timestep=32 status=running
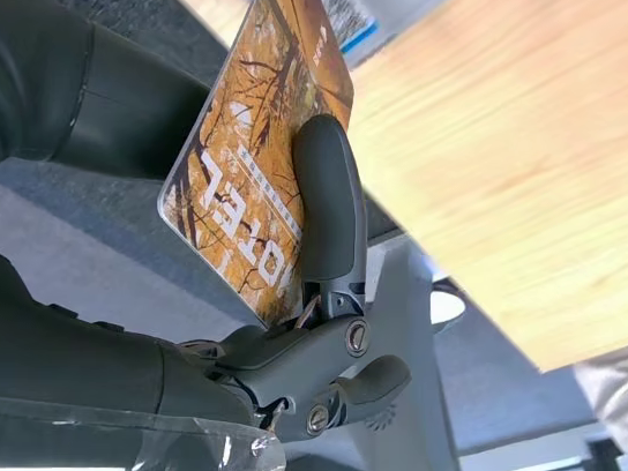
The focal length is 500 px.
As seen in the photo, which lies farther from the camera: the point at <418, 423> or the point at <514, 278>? the point at <418, 423>
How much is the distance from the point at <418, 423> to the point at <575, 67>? 101.8 cm
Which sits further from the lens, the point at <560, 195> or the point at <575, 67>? the point at <560, 195>
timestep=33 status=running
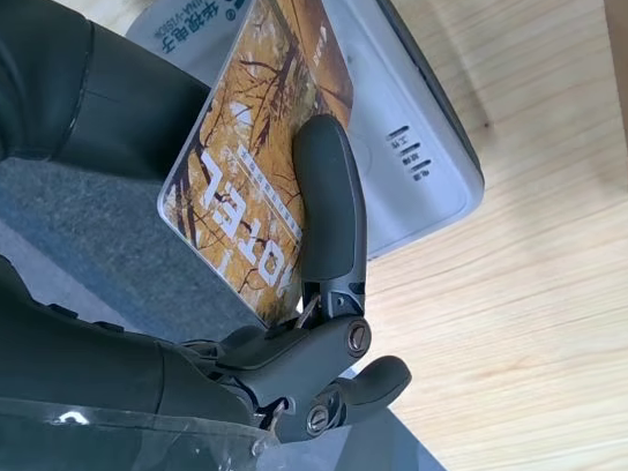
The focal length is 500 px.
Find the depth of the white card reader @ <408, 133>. 17.4 cm
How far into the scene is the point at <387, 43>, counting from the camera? 16.0 cm
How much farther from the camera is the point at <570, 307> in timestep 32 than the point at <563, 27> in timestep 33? 25.3 cm
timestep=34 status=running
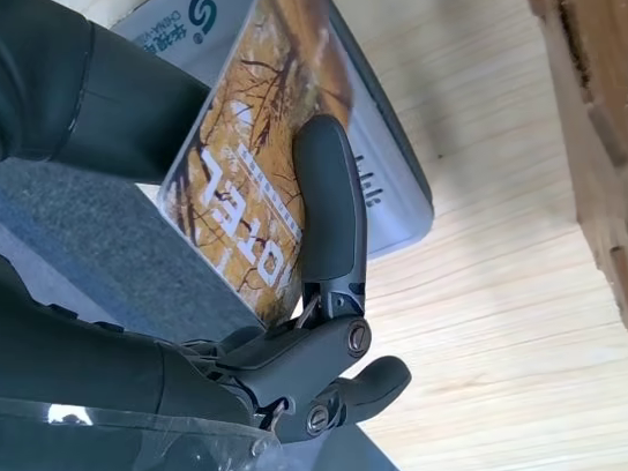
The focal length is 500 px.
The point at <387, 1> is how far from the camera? 17.5 cm
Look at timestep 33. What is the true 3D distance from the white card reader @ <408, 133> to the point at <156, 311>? 140.6 cm
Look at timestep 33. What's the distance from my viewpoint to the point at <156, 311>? 146.4 cm
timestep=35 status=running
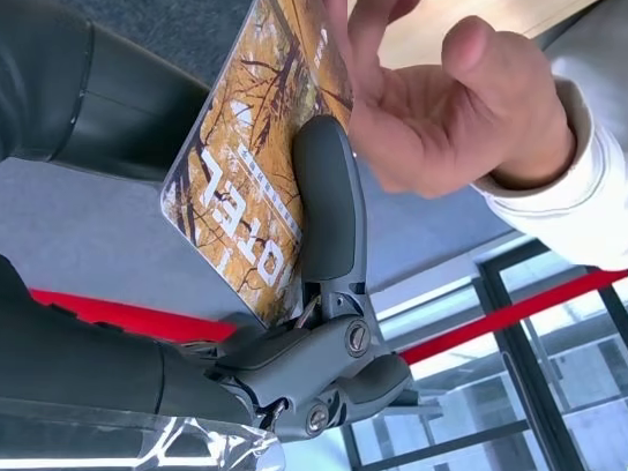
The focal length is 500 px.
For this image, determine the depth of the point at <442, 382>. 307.5 cm
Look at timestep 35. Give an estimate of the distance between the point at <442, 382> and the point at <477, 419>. 29.4 cm
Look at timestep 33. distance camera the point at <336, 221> 13.4 cm
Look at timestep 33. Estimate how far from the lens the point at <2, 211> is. 126.6 cm
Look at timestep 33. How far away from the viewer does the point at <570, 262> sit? 24.3 cm
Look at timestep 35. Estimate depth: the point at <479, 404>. 291.5 cm
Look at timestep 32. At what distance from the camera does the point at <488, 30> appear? 23.6 cm
